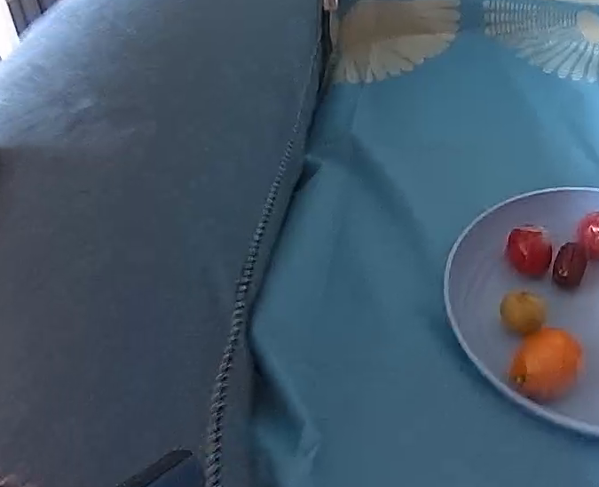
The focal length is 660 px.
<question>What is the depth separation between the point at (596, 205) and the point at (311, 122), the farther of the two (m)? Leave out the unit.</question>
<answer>0.163</answer>
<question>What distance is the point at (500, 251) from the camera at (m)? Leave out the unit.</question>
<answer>0.408</answer>
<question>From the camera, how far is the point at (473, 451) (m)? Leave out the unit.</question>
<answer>0.314</answer>
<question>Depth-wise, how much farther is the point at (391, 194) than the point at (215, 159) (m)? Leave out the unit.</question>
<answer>0.118</answer>
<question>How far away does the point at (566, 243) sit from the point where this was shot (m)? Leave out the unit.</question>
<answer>0.397</answer>
